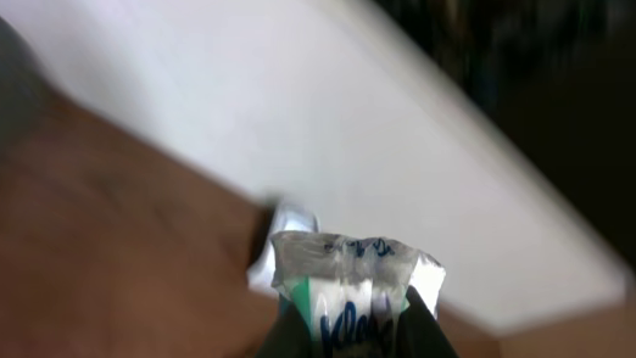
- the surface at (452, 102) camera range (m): 0.54
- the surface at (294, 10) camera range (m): 0.46
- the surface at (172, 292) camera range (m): 0.56
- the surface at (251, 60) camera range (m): 0.51
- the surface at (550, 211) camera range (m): 0.69
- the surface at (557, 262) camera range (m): 0.79
